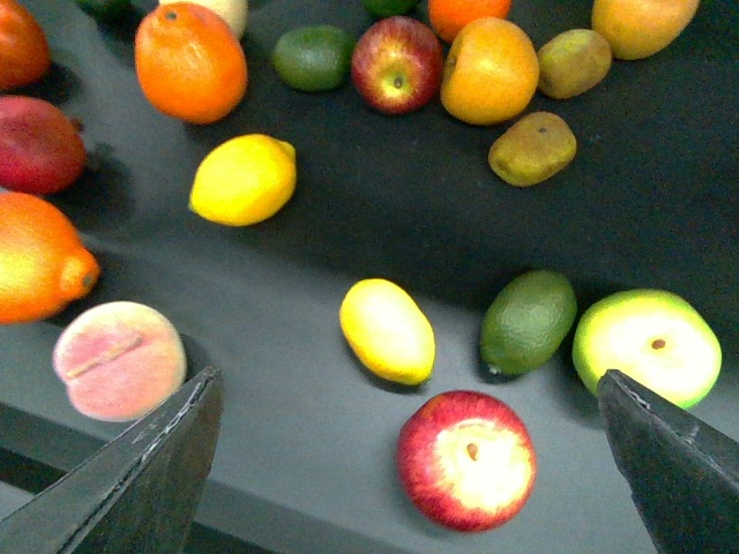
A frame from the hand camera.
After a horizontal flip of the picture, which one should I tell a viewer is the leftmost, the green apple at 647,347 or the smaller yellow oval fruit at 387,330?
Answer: the green apple
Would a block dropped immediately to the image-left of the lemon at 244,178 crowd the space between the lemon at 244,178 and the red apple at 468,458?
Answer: no
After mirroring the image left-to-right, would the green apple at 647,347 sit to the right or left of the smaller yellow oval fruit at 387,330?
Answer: left
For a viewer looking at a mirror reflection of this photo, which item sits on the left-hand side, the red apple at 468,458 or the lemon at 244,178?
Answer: the red apple
